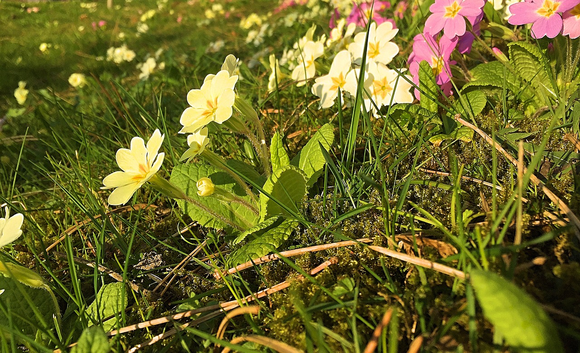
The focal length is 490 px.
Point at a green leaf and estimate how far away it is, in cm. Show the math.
Position in the image: (213, 204)
Endpoints: (174, 168), (253, 225)
Apparent size = √((253 − 174)² + (225 − 168)²) = 97 px
Physical size ≈ 4.3 cm
Depth = focal length × physical size / apparent size = 490 × 4.3 / 97 = 21.7 cm
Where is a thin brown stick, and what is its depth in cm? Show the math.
Position in the image: (287, 254)
Endpoints: (213, 273), (370, 238)
Apparent size = √((370 − 213)² + (273 − 238)²) = 161 px
Physical size ≈ 6.0 cm
Depth = focal length × physical size / apparent size = 490 × 6.0 / 161 = 18.3 cm
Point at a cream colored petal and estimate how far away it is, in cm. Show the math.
Position in the image: (153, 145)
Endpoints: (147, 165), (158, 129)
Apparent size = √((158 − 147)² + (165 − 129)²) = 38 px
Physical size ≈ 1.4 cm
Depth = focal length × physical size / apparent size = 490 × 1.4 / 38 = 18.1 cm
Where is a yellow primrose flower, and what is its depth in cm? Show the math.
Position in the image: (134, 168)
Endpoints: (108, 203), (161, 133)
Apparent size = √((161 − 108)² + (203 − 133)²) = 88 px
Physical size ≈ 3.3 cm
Depth = focal length × physical size / apparent size = 490 × 3.3 / 88 = 18.4 cm
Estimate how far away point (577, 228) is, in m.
0.155
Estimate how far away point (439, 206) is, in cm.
18.7
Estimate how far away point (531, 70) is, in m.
0.227
